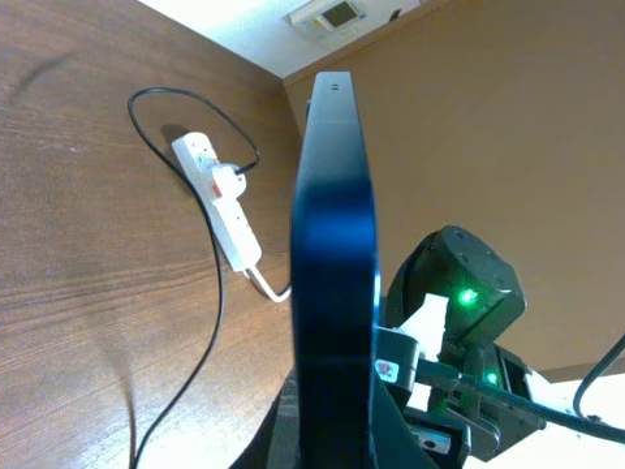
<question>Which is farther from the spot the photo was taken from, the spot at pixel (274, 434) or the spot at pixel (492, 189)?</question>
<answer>the spot at pixel (492, 189)</answer>
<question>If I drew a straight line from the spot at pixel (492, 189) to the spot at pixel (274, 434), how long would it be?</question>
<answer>Roughly 873 millimeters.</answer>
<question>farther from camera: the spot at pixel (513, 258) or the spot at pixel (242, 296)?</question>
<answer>The spot at pixel (513, 258) is farther.</answer>
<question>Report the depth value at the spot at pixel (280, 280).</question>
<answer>Its depth is about 731 millimeters.</answer>
